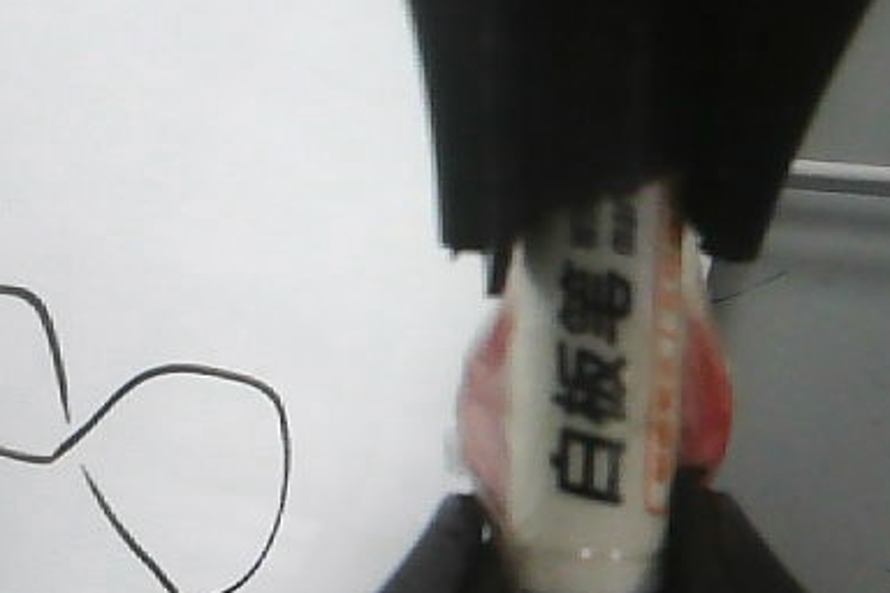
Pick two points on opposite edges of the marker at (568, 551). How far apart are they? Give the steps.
Actual size: about 1.4 cm
Edges: (507, 550), (658, 554)
Apparent size = sqrt((658 - 507)^2 + (554 - 550)^2) = 151 px
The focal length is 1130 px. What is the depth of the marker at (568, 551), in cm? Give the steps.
Distance from the camera = focal length * actual size / apparent size = 1130 * 1.4 / 151 = 10.5 cm
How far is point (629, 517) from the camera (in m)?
0.106
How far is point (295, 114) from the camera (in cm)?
38.3
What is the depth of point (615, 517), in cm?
10.6
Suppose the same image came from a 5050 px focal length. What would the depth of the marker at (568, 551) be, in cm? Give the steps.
Distance from the camera = focal length * actual size / apparent size = 5050 * 1.4 / 151 = 46.8 cm
